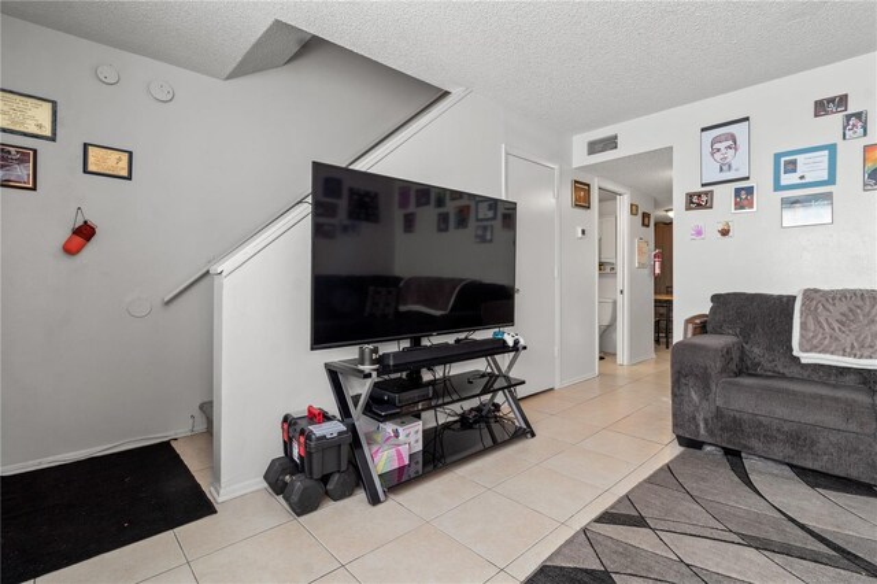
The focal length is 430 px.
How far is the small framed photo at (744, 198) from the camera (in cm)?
315.2
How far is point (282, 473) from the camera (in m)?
2.025
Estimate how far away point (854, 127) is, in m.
2.703
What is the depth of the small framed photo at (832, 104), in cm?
280.1
